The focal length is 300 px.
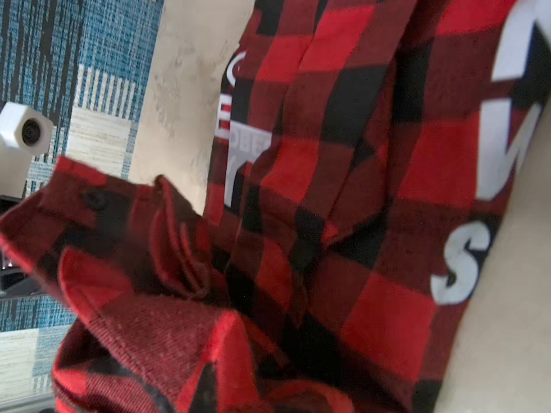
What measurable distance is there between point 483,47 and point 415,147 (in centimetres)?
4.5

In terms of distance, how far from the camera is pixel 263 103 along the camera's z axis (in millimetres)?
236

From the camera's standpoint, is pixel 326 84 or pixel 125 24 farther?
pixel 125 24

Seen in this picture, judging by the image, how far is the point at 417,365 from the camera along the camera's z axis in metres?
0.16

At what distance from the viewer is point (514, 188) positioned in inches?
6.15

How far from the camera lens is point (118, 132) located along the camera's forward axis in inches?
22.37

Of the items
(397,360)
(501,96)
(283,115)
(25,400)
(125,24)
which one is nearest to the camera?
(501,96)

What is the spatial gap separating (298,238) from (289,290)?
1.37 inches

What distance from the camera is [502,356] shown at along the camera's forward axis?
0.15 meters

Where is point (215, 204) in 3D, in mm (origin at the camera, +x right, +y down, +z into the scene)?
(-60, -2, 290)

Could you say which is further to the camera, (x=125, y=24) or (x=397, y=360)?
(x=125, y=24)

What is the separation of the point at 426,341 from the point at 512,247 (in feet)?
0.18

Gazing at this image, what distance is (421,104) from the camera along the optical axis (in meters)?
0.17

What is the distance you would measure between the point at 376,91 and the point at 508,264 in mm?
95

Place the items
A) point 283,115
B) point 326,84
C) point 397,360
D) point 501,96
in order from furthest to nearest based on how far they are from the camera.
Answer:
1. point 283,115
2. point 326,84
3. point 397,360
4. point 501,96

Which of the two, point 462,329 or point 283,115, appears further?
point 283,115

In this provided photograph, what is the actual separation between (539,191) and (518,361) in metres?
0.07

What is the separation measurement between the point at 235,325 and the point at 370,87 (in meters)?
0.14

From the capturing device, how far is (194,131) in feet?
1.20

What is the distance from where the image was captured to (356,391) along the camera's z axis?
178 mm

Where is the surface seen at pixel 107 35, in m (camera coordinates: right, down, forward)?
(-0.302, -0.288, 0.500)

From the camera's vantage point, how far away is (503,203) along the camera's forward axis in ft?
0.50

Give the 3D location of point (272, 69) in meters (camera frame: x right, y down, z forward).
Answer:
(-0.004, -0.097, 0.234)
